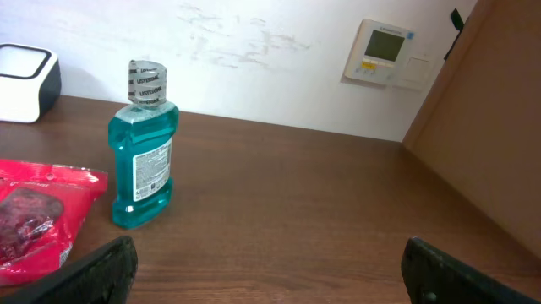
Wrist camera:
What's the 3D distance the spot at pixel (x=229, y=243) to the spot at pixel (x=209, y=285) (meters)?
0.057 meters

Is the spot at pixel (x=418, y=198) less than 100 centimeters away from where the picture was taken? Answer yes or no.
Yes

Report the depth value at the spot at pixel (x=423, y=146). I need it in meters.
0.702 meters

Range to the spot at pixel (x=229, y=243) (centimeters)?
31.5 centimeters

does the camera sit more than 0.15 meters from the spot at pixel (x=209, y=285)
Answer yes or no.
Yes

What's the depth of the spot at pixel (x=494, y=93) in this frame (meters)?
0.550 meters

